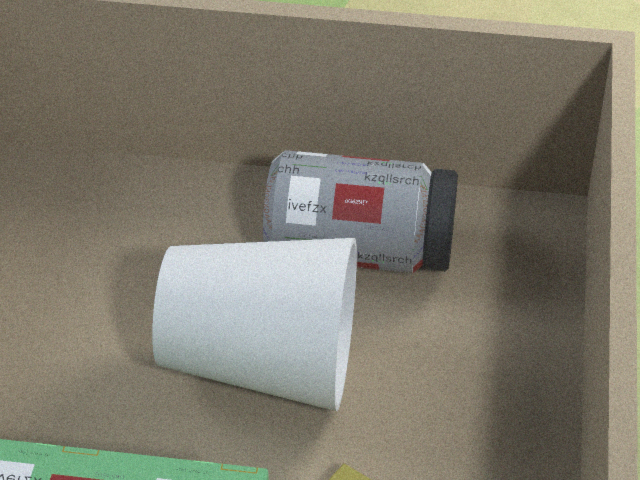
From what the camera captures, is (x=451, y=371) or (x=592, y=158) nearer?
(x=451, y=371)

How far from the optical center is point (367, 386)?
2.833 feet

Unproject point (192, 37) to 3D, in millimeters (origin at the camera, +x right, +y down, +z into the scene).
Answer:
(-74, -118, 927)

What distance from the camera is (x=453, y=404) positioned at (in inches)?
33.65

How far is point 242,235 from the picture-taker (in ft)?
3.107

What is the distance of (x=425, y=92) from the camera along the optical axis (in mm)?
932

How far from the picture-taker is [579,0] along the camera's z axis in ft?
3.674

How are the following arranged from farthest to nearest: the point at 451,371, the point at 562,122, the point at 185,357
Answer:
the point at 562,122 → the point at 451,371 → the point at 185,357

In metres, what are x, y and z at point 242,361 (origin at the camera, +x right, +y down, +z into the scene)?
(-0.039, 0.062, 0.807)

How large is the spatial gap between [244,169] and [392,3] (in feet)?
0.665

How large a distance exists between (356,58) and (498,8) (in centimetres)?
22.5

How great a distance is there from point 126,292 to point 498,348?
8.45 inches

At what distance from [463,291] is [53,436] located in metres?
0.247

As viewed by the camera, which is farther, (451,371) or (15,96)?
(15,96)

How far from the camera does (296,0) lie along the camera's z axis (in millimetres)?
1119

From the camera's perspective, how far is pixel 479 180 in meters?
0.975

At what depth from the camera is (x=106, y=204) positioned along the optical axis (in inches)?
38.03
